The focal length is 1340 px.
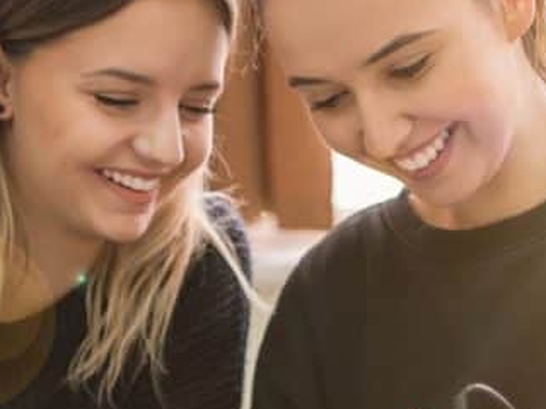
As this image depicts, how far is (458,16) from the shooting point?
1.08 metres

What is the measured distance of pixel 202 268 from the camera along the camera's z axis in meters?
1.47

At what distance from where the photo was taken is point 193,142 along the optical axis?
1.34m

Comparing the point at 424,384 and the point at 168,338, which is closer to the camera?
the point at 424,384

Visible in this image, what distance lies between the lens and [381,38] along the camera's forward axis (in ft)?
3.44

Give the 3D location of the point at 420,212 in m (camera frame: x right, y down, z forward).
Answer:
(0.14, 0.01, 1.26)

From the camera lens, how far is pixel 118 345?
1390 mm

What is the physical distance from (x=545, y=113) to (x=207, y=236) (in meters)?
0.43

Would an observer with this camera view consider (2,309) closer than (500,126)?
No

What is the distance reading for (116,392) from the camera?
4.66 ft

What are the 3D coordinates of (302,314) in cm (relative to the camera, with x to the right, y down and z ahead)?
(3, 10, 128)

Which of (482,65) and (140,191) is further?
(140,191)

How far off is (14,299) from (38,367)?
0.08m

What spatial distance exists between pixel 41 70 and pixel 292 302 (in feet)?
1.09

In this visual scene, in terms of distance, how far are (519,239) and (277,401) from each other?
0.27m

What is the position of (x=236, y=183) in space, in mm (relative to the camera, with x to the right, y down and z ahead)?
(-56, -33, 2058)

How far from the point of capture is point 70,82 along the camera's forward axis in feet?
4.23

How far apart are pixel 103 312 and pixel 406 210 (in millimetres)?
361

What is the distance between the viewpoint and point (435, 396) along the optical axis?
1.17 m

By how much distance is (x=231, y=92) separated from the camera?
6.74 ft

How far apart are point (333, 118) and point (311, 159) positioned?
0.92 meters
